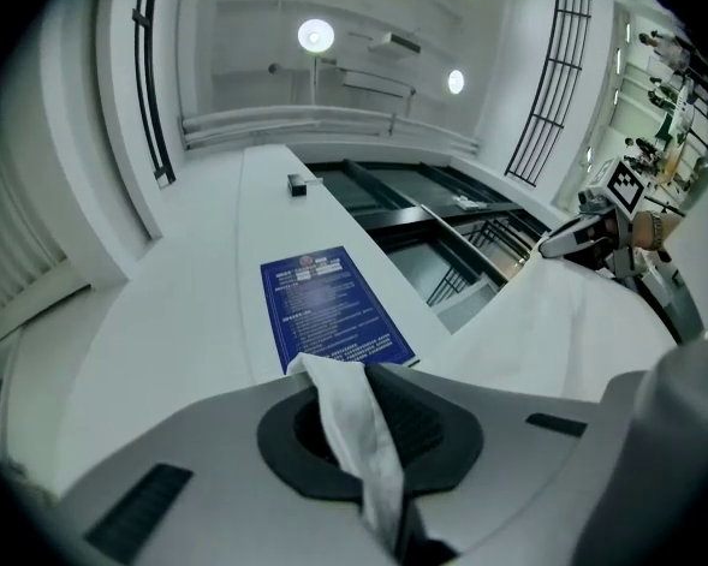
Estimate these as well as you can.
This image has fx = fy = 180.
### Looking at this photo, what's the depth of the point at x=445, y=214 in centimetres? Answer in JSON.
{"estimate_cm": 156}

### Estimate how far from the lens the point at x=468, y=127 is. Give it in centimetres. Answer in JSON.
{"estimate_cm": 329}

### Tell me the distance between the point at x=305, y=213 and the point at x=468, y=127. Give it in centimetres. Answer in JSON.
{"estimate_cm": 543}

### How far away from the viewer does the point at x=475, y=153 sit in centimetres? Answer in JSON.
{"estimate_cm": 377}

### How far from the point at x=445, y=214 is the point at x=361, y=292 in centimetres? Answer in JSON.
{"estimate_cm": 149}

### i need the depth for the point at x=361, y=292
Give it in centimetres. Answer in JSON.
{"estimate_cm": 54}

